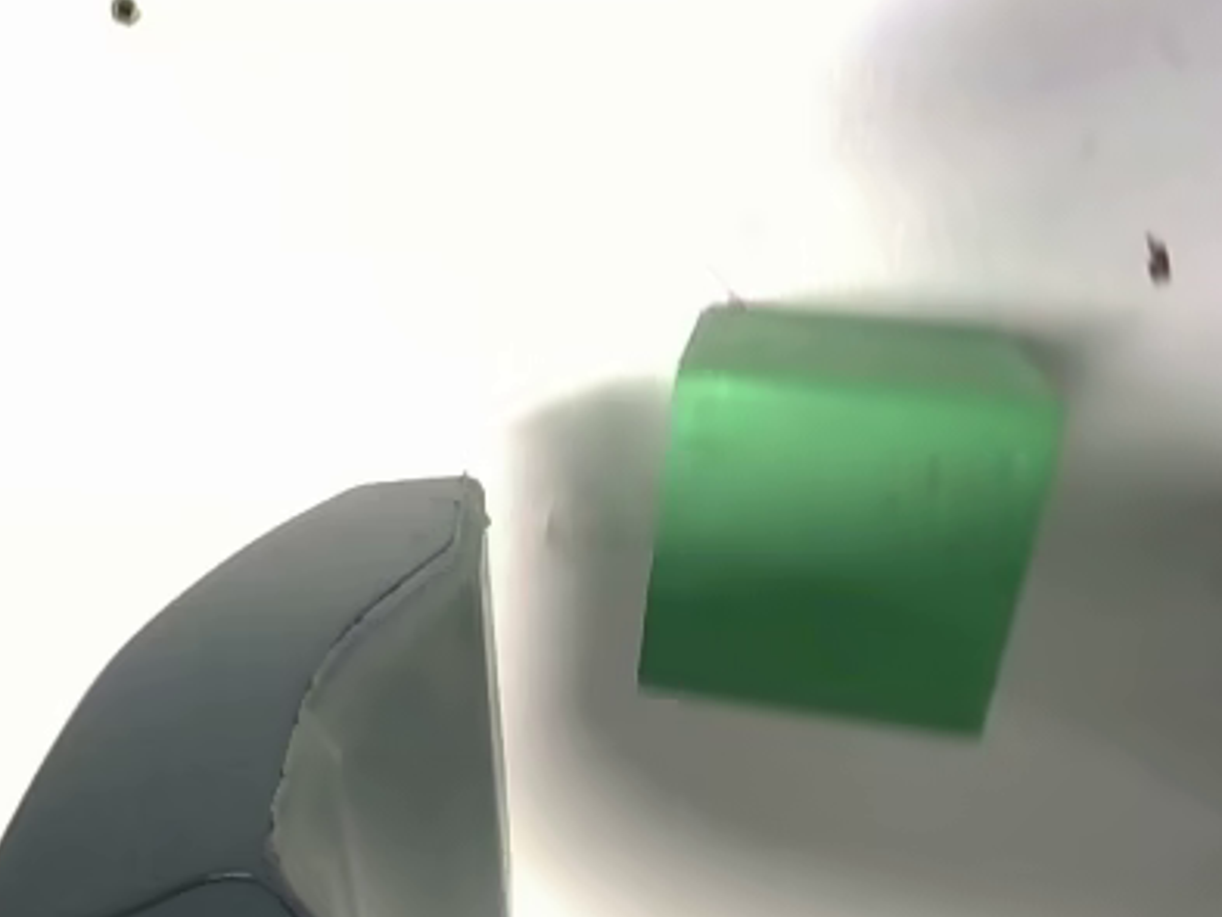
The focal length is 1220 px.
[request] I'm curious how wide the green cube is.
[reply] 3.9 centimetres
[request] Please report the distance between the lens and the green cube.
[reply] 13.0 centimetres
